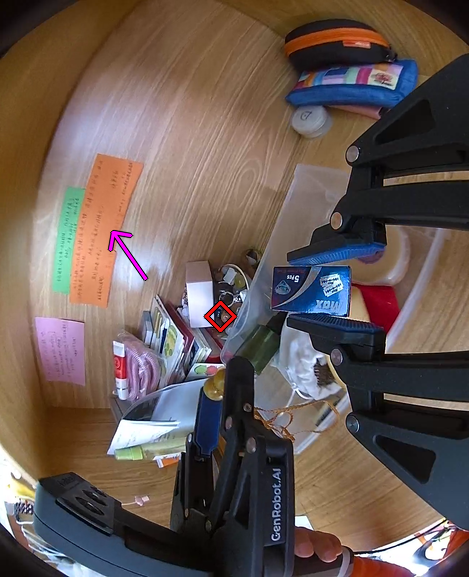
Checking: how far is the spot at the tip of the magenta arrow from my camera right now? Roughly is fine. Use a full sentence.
In camera coordinates, the spot at the tip of the magenta arrow has a depth of 247 millimeters.
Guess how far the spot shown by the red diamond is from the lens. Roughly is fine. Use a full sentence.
Along the camera's viewing axis, the spot shown by the red diamond is 312 millimeters out.
